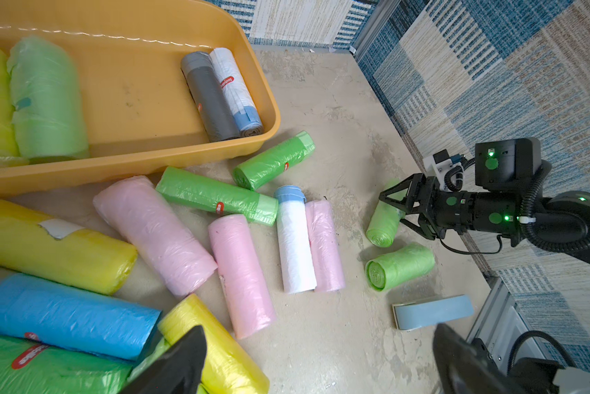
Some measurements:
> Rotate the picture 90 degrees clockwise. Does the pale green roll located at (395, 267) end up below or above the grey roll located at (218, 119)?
below
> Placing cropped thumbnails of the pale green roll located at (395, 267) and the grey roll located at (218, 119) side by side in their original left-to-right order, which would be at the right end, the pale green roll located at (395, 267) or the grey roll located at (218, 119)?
the pale green roll
